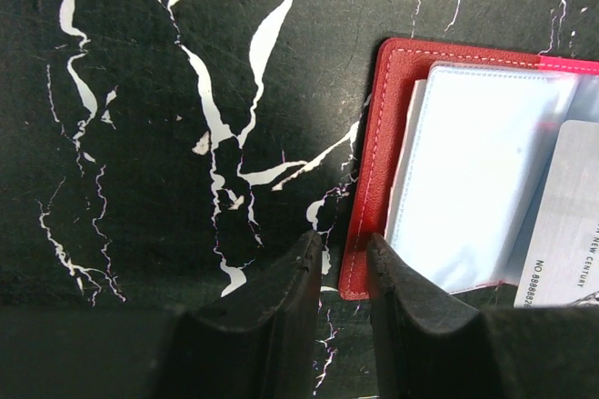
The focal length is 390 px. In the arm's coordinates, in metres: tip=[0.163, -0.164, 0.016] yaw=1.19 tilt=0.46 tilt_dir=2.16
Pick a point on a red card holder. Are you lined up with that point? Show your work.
Red card holder: pixel (407, 56)
Spot straight below the gripper: (340, 234)
Offset right in the picture ≈ 0.020 m
Offset up in the picture ≈ 0.065 m
Picture right, in the arm's axes = (cos(yaw), sin(yaw)) = (cos(1.19), sin(1.19)) = (0.372, 0.928)
Picture up, in the arm's axes = (-sin(yaw), cos(yaw)) = (-0.928, 0.372)
Move = offset right × picture right + offset up × picture up = 0.020 × (0.372, 0.928) + 0.065 × (-0.928, 0.372) = (-0.053, 0.043) m
New position = tip + move = (0.163, -0.164) + (-0.053, 0.043) = (0.110, -0.121) m
Length of the move = √((-0.053)² + 0.043²) = 0.068 m
Lined up (within 0.02 m)? 0.068 ≥ 0.02, so no
